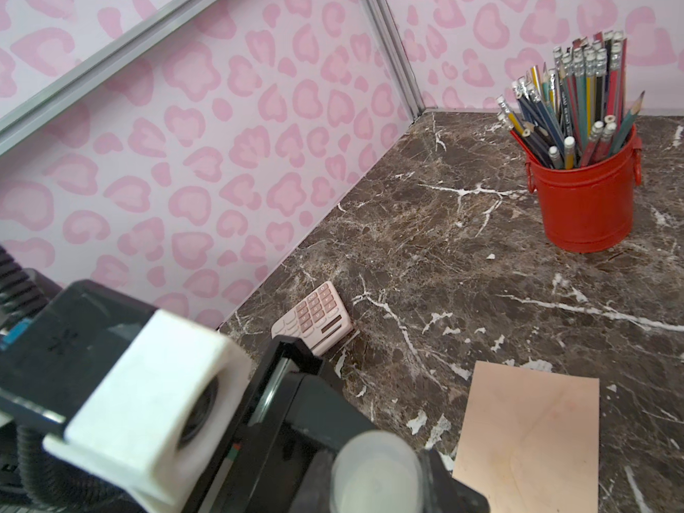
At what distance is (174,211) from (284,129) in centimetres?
25.4

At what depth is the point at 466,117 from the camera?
2.207 ft

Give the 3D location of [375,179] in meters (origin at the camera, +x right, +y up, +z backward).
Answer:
(0.072, 0.149, -0.703)

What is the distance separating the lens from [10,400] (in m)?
0.08

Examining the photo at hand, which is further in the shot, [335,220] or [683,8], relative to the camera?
[335,220]

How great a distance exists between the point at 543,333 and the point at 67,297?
1.247ft

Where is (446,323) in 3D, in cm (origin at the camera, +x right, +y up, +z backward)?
(12.8, -7.6, -41.2)

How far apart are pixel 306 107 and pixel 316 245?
27.6 cm

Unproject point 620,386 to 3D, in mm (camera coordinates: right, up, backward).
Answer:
(242, -106, -282)

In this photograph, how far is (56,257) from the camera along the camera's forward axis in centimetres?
58.7

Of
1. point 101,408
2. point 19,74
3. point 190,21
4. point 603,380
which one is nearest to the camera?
point 101,408

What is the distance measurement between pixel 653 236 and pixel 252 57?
2.172 feet

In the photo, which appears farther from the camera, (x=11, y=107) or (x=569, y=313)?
(x=11, y=107)

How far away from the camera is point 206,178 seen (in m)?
0.66

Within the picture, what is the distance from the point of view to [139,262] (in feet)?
2.13

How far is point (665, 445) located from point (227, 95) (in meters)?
0.72

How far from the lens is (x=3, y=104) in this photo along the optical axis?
0.51m

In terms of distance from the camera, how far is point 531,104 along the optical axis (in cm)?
31.8

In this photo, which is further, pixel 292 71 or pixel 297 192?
pixel 297 192

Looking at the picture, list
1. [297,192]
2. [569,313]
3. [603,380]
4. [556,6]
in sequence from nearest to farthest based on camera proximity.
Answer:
1. [603,380]
2. [569,313]
3. [556,6]
4. [297,192]

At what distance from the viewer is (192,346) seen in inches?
3.40

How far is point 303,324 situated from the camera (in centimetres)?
51.5

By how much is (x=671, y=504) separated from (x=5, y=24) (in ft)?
2.77
